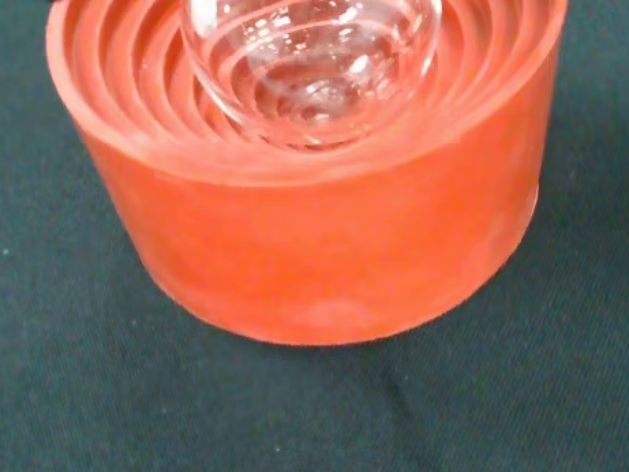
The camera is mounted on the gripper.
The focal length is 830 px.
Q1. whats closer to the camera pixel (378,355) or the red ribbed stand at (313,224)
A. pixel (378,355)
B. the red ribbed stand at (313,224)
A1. B

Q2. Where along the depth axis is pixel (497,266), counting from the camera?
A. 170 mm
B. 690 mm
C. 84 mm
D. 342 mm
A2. A

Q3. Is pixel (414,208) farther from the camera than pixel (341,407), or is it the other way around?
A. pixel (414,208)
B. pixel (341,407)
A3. B

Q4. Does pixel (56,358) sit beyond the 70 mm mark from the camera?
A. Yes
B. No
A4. A

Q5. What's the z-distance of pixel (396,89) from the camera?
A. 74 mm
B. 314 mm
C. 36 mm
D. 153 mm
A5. D

